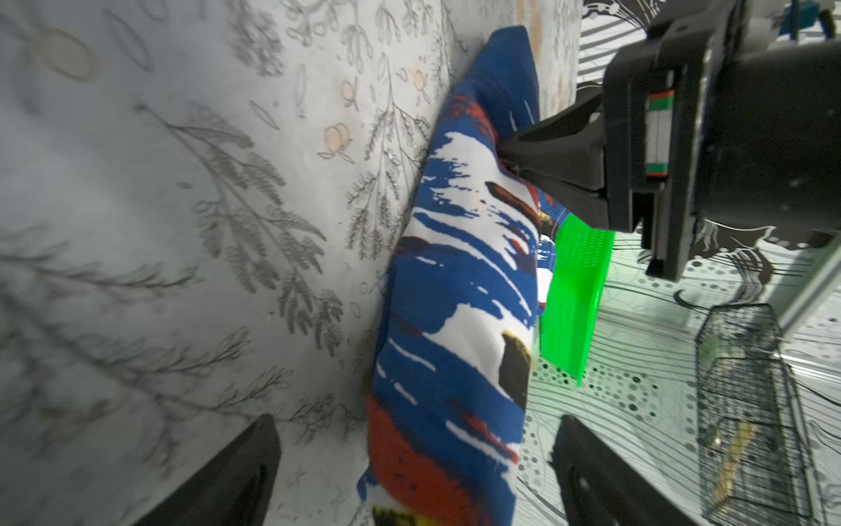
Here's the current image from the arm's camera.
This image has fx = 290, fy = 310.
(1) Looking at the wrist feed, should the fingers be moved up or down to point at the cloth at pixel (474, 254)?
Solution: up
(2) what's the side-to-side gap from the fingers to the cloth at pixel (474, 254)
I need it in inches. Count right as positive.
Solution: 1.0
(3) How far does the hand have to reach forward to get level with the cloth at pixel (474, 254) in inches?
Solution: 2.5
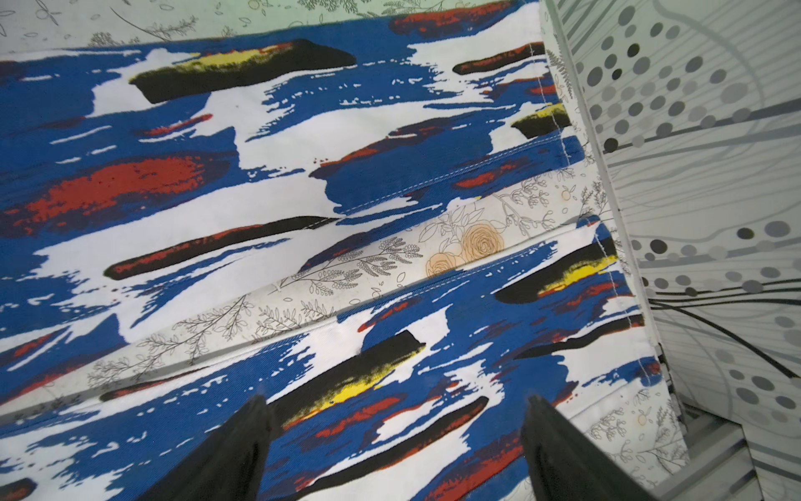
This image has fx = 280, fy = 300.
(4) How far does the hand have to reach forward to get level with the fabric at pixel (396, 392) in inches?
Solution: 3.2
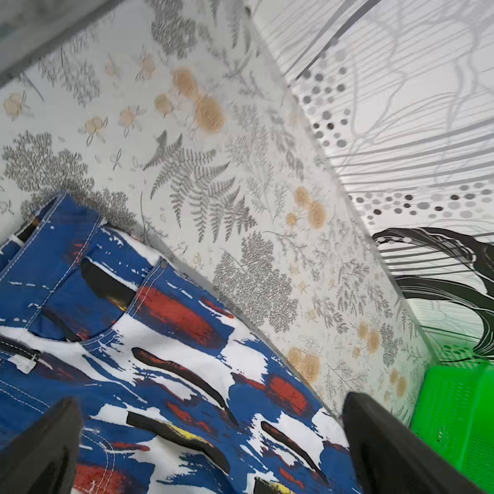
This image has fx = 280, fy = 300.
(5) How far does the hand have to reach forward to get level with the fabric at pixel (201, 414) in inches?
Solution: 5.8
